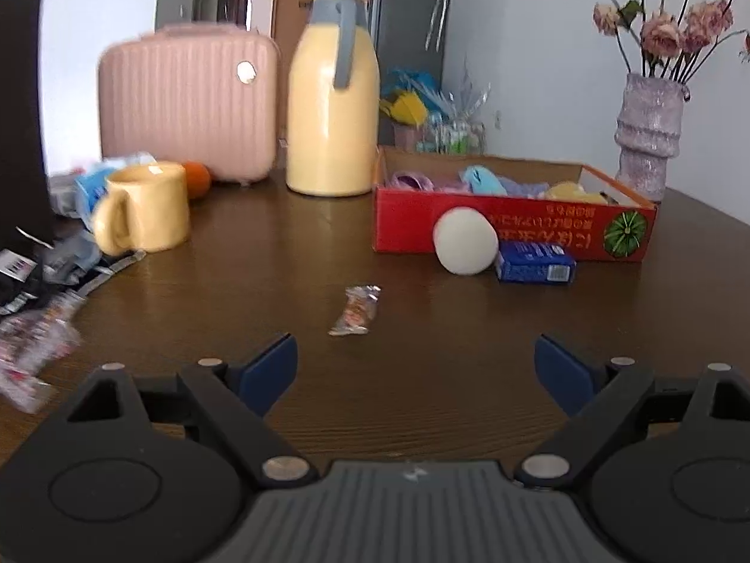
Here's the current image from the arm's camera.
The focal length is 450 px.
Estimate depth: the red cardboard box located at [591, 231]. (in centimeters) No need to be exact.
48 centimeters
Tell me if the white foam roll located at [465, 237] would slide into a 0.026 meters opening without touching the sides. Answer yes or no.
no
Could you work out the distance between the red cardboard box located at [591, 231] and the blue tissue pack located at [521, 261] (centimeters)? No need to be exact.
11 centimeters
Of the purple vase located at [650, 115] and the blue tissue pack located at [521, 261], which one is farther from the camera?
the purple vase
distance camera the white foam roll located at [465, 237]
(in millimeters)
423 millimeters
